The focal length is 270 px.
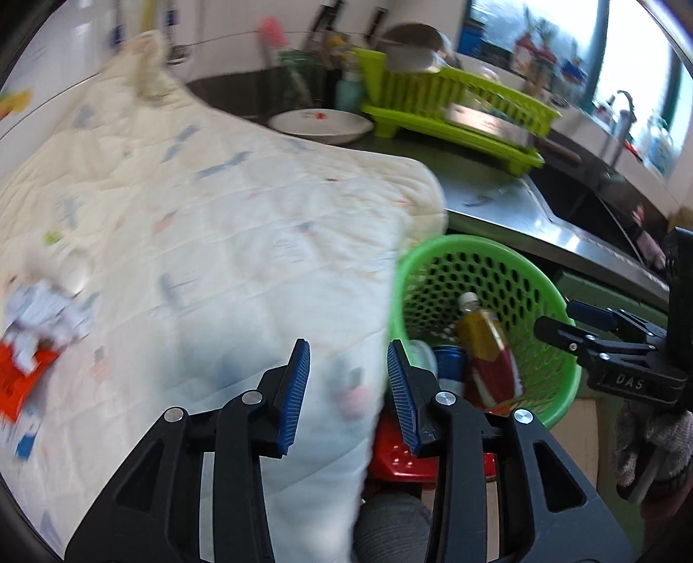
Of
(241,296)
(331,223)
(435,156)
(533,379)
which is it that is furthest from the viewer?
(435,156)

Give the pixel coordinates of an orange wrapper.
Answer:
[19, 383]

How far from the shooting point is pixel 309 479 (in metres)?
0.124

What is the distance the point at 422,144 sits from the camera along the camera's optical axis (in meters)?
0.472

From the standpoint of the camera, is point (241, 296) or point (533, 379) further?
point (533, 379)

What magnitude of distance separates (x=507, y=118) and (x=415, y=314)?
0.411 meters

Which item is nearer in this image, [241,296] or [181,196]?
[241,296]

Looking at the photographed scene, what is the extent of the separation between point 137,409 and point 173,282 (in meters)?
0.116

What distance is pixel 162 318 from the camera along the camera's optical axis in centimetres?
17.7

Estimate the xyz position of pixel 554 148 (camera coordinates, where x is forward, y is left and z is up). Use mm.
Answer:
(344, -387, 247)

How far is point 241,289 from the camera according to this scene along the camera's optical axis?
0.204 meters

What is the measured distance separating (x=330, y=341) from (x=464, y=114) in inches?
17.64

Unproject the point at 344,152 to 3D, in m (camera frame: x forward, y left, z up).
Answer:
(0.363, 0.007, 0.188)

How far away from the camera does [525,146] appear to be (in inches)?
15.35

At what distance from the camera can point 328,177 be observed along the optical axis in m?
0.324

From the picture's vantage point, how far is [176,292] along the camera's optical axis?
0.639 feet

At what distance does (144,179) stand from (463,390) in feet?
1.784

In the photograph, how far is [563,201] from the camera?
0.656 m
